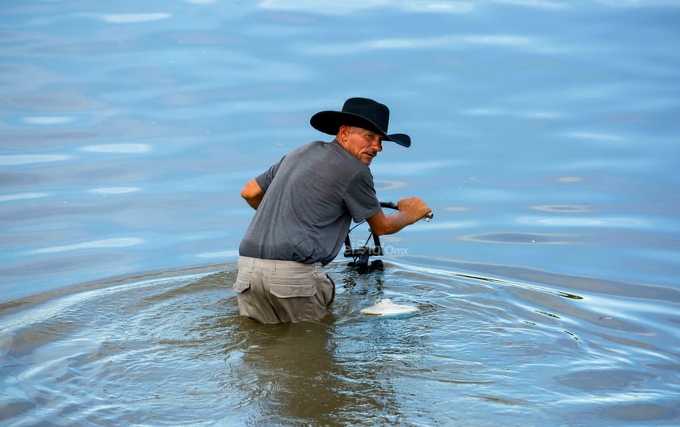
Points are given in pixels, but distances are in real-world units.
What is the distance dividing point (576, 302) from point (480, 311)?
1009 millimetres

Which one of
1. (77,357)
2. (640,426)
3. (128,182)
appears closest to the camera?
(640,426)

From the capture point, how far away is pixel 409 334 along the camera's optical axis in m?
10.8

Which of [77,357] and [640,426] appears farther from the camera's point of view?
[77,357]

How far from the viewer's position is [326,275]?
11328mm

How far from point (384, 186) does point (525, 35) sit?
890 cm

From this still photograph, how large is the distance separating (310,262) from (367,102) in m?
1.02

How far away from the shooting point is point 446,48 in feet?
80.7

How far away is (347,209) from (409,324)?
80 cm

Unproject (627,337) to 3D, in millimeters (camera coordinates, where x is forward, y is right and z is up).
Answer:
(10945, 1722, -746)

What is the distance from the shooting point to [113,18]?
27.3 meters

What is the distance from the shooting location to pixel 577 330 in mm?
11039

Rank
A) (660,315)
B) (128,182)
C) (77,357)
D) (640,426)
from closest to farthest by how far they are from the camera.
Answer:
(640,426) < (77,357) < (660,315) < (128,182)

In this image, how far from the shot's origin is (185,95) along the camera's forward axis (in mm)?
22156

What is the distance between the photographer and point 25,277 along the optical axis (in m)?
13.5

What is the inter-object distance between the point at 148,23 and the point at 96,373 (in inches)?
704

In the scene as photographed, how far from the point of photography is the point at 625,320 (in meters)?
11.6

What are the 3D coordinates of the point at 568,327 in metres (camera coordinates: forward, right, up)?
(11.14, 1.39, -0.70)

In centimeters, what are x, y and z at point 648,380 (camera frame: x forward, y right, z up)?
(955, 161, -88)

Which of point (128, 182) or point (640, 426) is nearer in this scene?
point (640, 426)

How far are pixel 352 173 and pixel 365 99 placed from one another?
0.47 meters

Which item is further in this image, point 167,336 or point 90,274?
point 90,274

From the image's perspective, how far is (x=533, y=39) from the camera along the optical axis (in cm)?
2494
